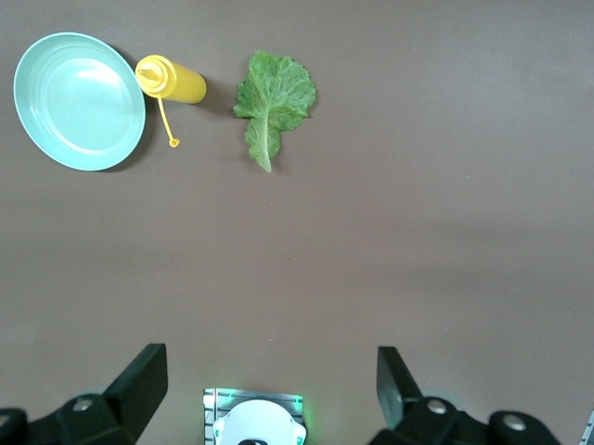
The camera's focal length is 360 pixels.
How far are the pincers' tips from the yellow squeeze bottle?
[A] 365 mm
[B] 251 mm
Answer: [A] 365 mm
